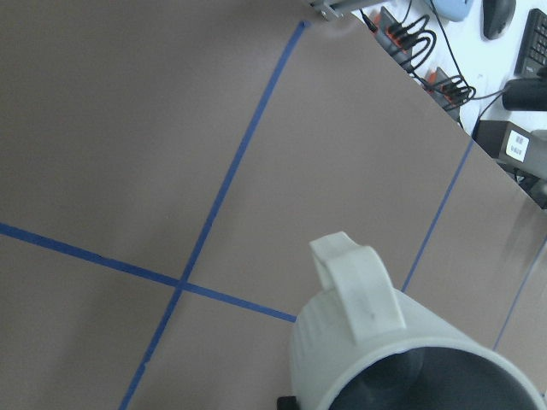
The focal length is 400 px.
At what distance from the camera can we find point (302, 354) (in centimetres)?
17.5

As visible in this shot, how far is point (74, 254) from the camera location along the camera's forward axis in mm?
409

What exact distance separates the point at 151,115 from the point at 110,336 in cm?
25.0

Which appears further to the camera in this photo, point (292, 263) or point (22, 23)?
point (292, 263)

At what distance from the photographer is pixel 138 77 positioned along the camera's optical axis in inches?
15.90

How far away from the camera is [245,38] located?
1.487ft

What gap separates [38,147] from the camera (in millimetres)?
372

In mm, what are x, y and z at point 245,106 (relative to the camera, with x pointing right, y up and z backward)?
(-33, 120, -471)

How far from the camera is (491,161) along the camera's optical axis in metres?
0.75

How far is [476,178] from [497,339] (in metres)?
0.43

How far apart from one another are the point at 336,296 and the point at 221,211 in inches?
12.83

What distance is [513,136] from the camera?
836 millimetres

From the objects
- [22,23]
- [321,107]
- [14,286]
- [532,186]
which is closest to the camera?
[22,23]

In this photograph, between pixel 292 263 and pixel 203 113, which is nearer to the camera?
pixel 203 113

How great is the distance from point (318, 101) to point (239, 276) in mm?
252

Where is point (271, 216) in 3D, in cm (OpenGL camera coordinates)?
(-0.3, -1.2, -52.4)

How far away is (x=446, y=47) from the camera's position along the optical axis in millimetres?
769

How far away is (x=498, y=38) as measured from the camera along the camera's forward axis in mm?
846

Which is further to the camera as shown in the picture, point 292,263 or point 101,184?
point 292,263

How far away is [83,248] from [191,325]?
0.539 ft

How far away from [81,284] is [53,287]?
2.6 centimetres

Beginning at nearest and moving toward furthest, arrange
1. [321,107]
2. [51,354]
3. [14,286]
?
[14,286] < [51,354] < [321,107]

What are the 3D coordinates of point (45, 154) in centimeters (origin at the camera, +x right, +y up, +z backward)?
(-21.7, 5.0, -37.7)
